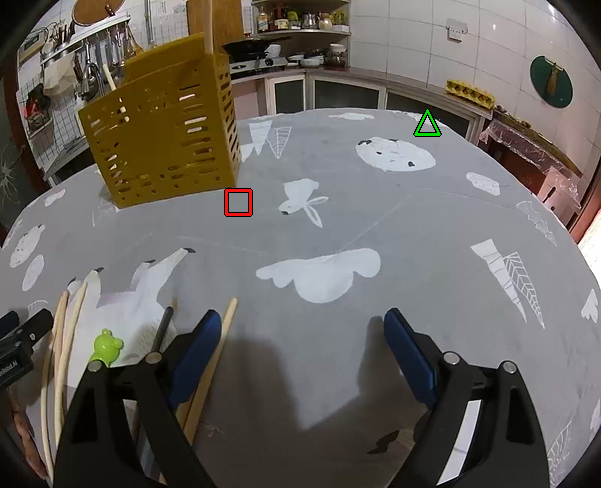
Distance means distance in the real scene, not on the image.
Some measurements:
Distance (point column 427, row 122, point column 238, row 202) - 415 mm
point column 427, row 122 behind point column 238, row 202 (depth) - 172 mm
